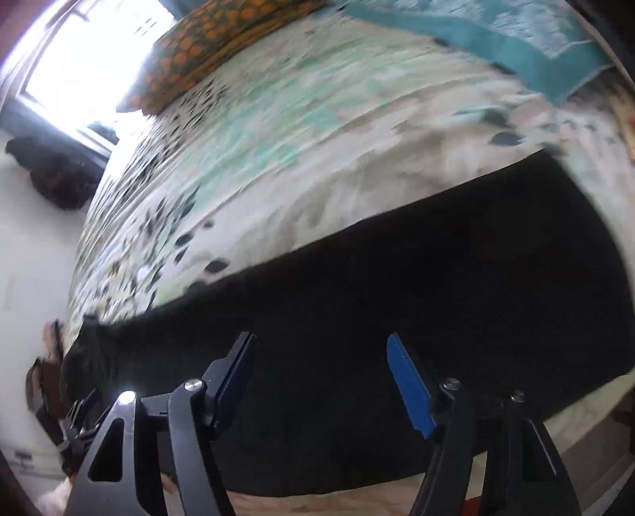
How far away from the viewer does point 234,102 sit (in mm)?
370

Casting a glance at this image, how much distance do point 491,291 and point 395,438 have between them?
0.296 ft

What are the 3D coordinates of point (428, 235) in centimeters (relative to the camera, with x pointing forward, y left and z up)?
(12.8, -6.0, 2.1)

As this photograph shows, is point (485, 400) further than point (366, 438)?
No

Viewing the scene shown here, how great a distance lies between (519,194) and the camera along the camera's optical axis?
0.351 feet

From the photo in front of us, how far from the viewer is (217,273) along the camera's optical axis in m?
0.198

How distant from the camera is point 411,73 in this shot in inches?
7.47

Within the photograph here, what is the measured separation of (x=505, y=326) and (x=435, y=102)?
0.193m

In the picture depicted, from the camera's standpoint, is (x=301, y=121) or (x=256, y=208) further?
(x=301, y=121)

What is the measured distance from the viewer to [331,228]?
160mm

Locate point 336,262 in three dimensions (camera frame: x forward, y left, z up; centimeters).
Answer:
(14.8, -0.9, 0.6)

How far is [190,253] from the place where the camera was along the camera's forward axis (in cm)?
23.3

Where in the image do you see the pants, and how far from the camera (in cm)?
[397, 301], 12.5 cm

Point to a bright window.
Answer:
(79,55)

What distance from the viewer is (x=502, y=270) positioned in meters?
0.103

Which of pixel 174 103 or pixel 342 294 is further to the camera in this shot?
pixel 174 103

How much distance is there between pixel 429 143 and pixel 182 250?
0.865ft

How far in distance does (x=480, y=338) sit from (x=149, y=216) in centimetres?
46.5

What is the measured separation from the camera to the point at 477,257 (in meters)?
0.111
